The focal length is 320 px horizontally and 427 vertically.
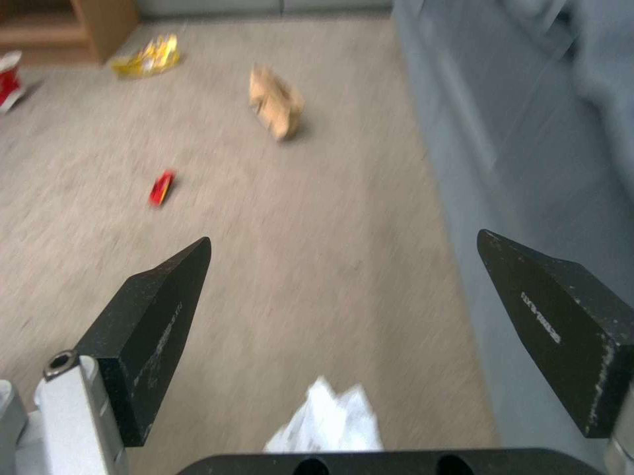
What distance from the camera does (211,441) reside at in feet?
1.17

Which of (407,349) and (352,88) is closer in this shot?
(407,349)

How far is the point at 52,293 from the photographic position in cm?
49.3

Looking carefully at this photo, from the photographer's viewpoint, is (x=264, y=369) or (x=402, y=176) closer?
(x=264, y=369)

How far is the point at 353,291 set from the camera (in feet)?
1.45

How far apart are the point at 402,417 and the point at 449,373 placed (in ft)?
0.23

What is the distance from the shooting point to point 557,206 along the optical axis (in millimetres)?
206

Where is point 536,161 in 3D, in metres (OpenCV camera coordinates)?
(0.155, -0.040, 0.227)

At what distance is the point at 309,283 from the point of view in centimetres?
45.6

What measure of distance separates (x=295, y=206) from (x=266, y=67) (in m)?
0.45

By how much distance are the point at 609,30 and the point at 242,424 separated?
1.278 ft

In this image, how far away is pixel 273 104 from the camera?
0.68 m

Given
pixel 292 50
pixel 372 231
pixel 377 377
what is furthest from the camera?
pixel 292 50

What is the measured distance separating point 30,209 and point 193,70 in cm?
46.4

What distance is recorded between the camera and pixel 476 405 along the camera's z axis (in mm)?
357

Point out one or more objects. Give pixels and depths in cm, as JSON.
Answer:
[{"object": "tissue", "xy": [330, 421], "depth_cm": 35.2}]

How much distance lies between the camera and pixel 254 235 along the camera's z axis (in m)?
0.52

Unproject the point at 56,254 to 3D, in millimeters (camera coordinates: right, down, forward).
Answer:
(-443, 22, 539)
